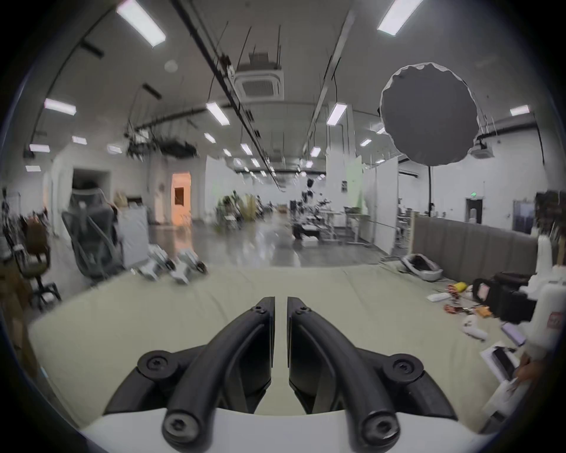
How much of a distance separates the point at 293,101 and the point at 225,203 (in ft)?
15.541

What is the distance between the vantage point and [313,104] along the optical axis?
5.154 m

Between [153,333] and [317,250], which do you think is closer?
[153,333]

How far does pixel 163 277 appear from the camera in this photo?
761 millimetres

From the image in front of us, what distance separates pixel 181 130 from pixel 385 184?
7578 millimetres

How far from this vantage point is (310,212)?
433.3 cm

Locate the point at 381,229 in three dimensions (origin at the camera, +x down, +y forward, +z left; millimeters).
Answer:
(50, 2987, -1974)

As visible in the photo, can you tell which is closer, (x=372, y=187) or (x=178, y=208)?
(x=372, y=187)

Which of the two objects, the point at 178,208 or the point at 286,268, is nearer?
the point at 286,268

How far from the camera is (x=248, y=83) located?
7.858 ft

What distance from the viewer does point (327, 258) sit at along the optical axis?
2.839 m

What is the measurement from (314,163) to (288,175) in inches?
52.79

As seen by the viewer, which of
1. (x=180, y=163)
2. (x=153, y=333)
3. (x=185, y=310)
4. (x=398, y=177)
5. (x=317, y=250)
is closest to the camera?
(x=153, y=333)

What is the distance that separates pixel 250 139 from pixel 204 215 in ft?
13.158

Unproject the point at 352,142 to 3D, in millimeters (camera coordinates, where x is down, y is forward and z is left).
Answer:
(-3279, 5574, -2662)

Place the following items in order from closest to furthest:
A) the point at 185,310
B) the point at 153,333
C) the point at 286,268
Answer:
the point at 153,333 → the point at 185,310 → the point at 286,268

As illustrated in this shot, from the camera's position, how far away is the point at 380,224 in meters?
3.064

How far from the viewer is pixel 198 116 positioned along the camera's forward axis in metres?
5.106

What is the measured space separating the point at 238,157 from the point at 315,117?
4.061 metres

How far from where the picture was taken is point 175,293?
620 millimetres

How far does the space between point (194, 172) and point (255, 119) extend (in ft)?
11.679

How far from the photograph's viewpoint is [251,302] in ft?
2.069

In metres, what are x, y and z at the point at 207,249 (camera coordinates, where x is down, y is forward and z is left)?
(0.473, 3.264, 1.583)
